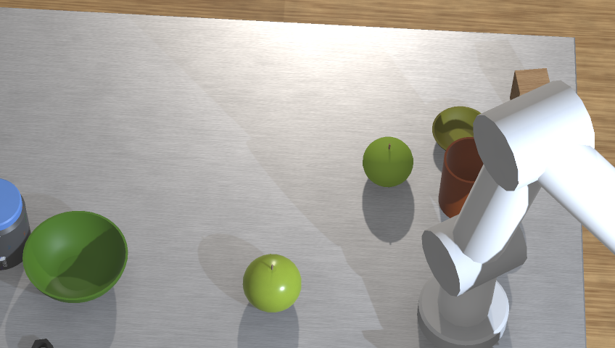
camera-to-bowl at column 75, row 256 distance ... 8 feet.
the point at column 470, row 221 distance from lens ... 7 feet.
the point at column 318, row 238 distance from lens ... 8 feet.
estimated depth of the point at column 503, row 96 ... 9 feet.
